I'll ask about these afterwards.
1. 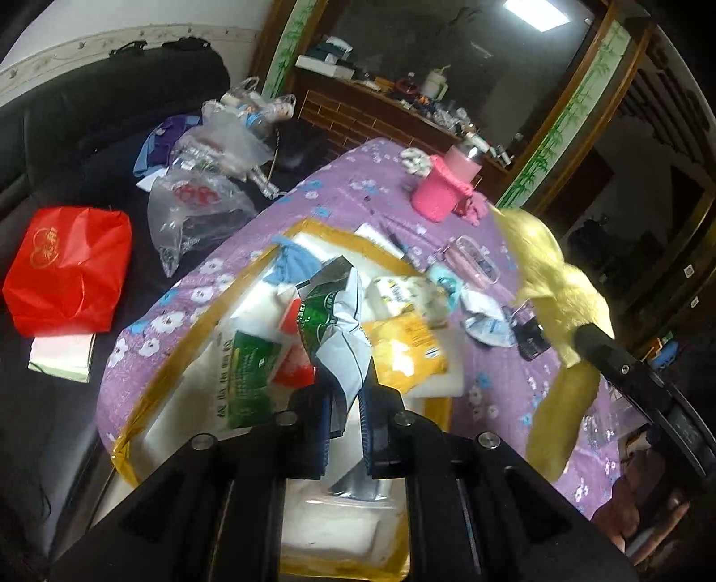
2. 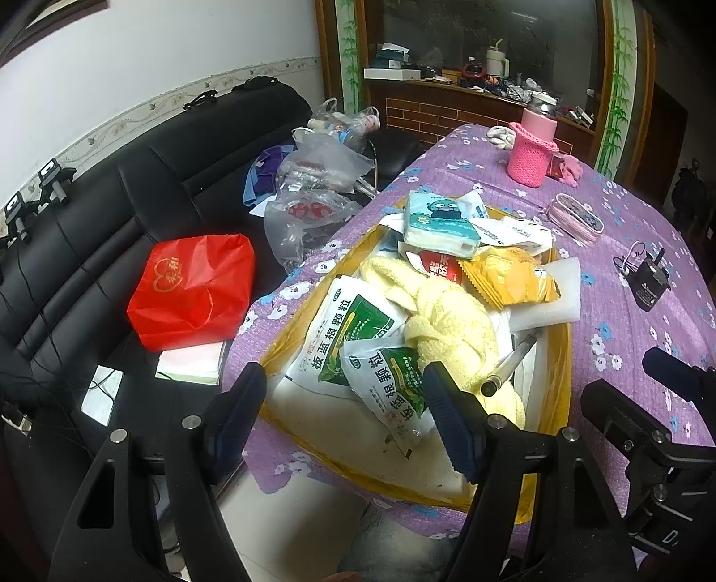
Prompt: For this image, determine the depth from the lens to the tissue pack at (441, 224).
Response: 182 millimeters

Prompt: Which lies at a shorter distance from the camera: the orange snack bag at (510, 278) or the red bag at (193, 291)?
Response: the orange snack bag

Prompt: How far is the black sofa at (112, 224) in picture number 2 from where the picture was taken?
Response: 613 millimeters

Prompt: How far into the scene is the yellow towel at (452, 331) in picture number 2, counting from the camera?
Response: 135 millimeters

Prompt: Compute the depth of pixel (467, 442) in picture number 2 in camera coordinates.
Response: 68 millimeters

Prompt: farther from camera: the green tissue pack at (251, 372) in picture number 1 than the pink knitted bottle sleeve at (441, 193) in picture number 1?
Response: nope

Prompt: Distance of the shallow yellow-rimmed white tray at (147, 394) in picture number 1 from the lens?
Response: 132 millimeters

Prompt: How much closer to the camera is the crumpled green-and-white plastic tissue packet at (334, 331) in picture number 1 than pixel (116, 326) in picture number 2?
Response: 526 millimeters

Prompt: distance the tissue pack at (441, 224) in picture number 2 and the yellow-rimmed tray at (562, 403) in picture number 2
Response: 148 millimeters

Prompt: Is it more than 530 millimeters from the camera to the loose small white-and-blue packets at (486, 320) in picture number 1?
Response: nope

